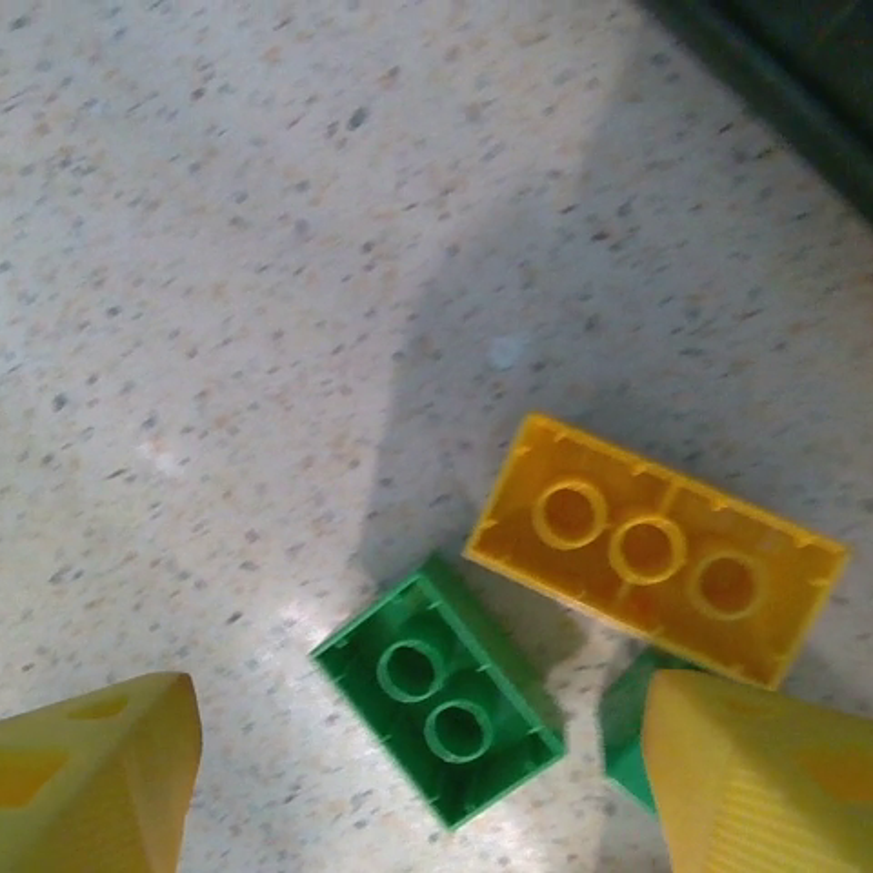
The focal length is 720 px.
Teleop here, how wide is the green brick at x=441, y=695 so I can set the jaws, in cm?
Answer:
4.7 cm
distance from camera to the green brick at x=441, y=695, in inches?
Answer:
5.9 in
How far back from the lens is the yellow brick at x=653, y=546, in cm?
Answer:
14.0 cm
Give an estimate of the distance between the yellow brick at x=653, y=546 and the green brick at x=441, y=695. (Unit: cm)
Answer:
5.4 cm
